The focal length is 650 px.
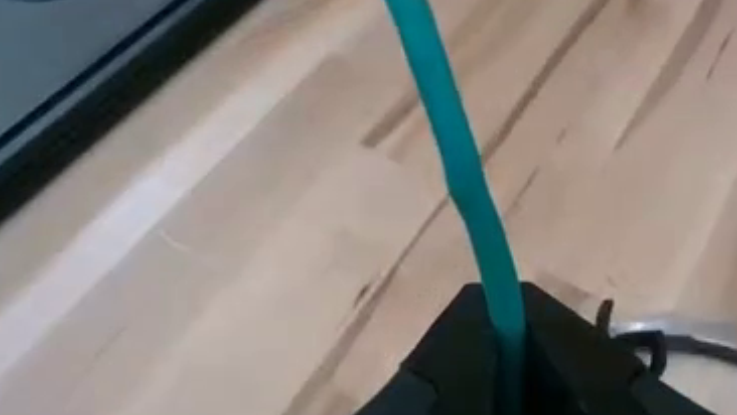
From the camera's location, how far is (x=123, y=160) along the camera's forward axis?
27.2 cm

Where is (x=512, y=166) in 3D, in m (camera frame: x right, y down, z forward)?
(0.055, -0.016, 0.244)

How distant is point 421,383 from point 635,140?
0.671 ft

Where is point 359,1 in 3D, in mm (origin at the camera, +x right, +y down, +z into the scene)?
(-4, -99, 315)

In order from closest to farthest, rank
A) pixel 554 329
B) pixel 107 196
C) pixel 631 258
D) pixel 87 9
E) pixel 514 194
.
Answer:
pixel 554 329 < pixel 631 258 < pixel 514 194 < pixel 107 196 < pixel 87 9

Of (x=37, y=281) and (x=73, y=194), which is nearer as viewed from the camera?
(x=37, y=281)

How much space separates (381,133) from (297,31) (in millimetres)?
79

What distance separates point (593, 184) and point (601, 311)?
5.2cm

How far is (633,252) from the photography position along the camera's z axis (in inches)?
8.48

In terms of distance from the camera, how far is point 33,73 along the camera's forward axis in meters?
1.615

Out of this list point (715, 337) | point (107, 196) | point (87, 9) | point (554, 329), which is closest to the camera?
point (554, 329)

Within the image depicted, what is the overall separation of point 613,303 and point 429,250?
64 millimetres

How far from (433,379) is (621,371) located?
0.021m

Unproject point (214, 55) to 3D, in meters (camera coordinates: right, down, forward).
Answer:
(-0.069, -0.069, 0.304)

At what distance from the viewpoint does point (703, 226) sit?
217mm

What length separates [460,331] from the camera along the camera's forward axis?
0.082 meters

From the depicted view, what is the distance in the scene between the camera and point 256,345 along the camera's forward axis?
8.48 inches

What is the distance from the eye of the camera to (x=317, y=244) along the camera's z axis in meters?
0.235

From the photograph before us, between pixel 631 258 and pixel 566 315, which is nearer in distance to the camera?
pixel 566 315

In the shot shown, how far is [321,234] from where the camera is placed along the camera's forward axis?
0.780ft

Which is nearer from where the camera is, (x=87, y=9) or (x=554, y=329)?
(x=554, y=329)

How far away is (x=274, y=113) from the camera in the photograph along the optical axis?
10.89 inches

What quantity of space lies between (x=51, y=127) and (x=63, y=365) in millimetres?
98
